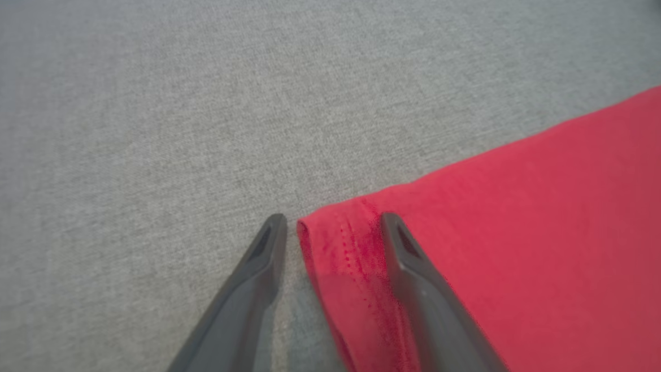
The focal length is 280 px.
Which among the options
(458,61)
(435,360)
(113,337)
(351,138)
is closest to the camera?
(435,360)

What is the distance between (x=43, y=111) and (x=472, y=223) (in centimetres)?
18.2

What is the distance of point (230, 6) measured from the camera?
0.496ft

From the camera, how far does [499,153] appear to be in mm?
112

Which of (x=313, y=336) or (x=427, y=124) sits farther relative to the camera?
(x=427, y=124)

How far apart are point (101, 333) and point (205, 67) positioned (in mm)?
110

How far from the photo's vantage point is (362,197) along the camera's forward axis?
10.2cm

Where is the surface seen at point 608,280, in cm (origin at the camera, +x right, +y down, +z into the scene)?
(9.8, 3.3, 8.8)

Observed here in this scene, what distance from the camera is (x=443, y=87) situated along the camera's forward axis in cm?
12.6

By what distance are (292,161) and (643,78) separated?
19.1cm

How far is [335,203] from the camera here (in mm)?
101

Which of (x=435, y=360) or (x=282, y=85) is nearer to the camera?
(x=435, y=360)

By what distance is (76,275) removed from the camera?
8.9 centimetres

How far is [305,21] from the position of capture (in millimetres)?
146

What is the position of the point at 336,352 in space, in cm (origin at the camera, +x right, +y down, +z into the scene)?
(0.2, 5.1, 8.2)

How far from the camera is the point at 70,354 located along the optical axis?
7.9cm

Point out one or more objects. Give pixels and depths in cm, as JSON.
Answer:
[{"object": "grey tabletop", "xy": [121, 126], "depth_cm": 11.4}]

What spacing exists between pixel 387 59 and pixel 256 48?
6.2cm
